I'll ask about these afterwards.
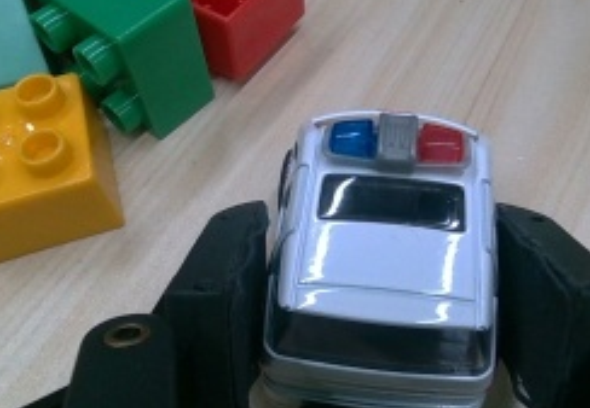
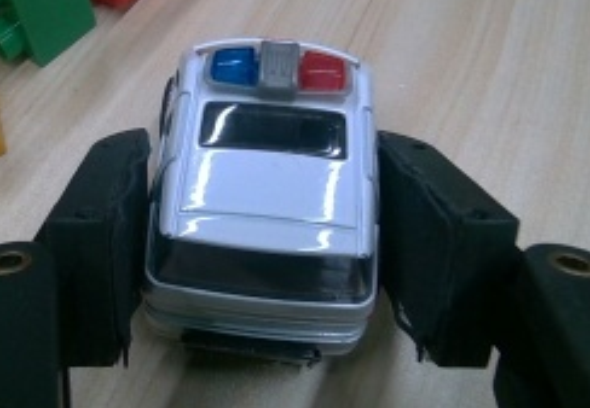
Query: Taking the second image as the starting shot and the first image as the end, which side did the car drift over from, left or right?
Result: Left
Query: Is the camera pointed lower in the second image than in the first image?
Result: Yes
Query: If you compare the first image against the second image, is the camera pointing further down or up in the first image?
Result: Up
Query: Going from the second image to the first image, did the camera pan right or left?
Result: Left
